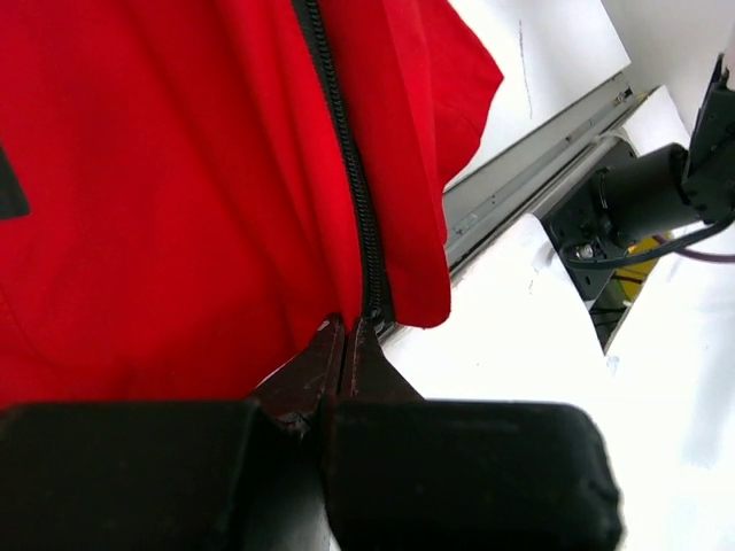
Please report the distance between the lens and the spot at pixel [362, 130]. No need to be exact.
0.14 m
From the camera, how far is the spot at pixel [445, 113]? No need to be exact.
0.26 m
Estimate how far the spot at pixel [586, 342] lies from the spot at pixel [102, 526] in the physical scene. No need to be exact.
0.34 m
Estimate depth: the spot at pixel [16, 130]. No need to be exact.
0.14 m
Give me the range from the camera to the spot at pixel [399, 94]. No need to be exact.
0.14 m
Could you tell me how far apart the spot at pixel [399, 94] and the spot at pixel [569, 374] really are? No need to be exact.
0.23 m
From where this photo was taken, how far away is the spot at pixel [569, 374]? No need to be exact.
0.29 m
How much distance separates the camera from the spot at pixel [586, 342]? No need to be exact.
0.32 m
